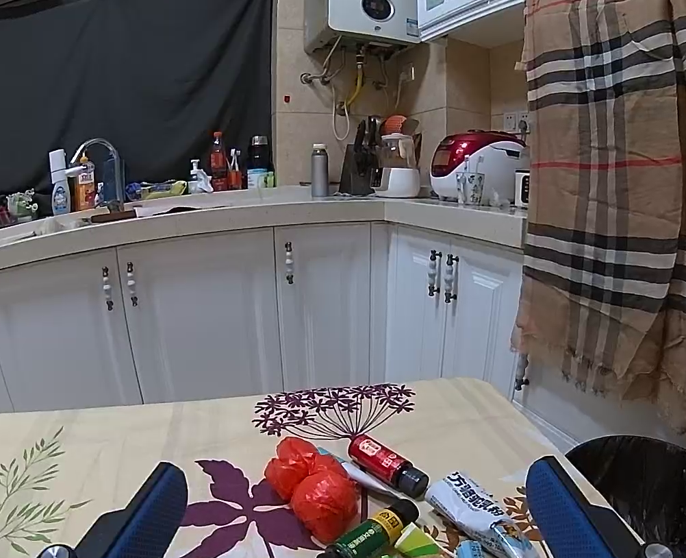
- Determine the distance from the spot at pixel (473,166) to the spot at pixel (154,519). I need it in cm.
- The vector from the spot at pixel (473,166) to the spot at pixel (154,519) has a length of 115.3 centimeters.
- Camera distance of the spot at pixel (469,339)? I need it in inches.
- In this image, the depth of the spot at pixel (469,339) is roughly 37.5 inches.
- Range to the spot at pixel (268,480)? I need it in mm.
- The spot at pixel (268,480) sits 281 millimeters from the camera.
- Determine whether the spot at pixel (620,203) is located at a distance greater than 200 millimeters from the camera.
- Yes.
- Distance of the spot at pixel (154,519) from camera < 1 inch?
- No.
